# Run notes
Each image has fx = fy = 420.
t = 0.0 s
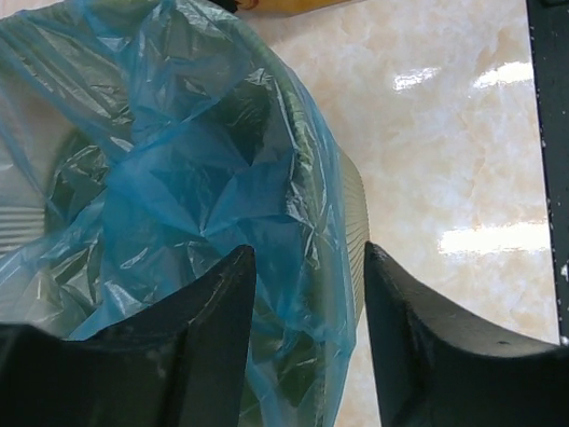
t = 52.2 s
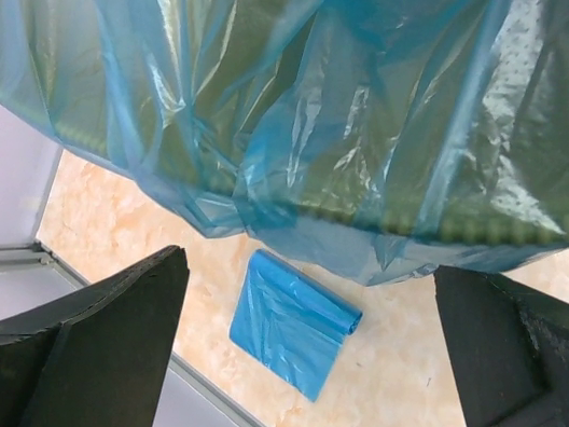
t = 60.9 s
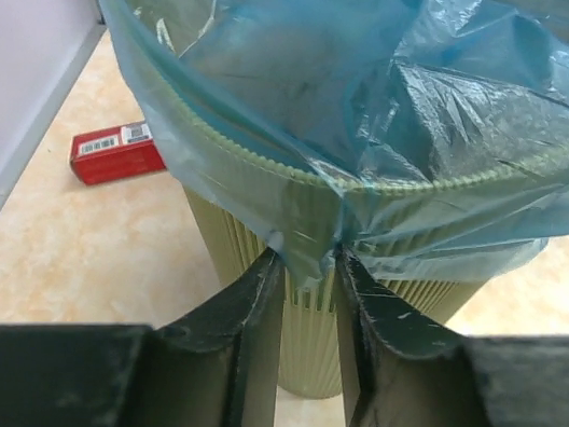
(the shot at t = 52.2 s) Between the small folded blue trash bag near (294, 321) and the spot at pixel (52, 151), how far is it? 44.4 centimetres or so.
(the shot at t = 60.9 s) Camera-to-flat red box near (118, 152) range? 49.0 centimetres or so.
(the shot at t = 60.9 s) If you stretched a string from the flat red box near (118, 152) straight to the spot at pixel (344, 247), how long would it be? roughly 42.4 centimetres
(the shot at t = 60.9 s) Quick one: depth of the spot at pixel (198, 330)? 7.8 centimetres from the camera.
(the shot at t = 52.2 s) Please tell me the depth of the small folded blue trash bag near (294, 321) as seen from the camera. The depth is 39.7 centimetres.
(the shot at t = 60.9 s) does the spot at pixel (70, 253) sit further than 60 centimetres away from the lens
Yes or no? no
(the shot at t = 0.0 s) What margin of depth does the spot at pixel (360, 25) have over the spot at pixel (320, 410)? Around 29.1 centimetres, I think.
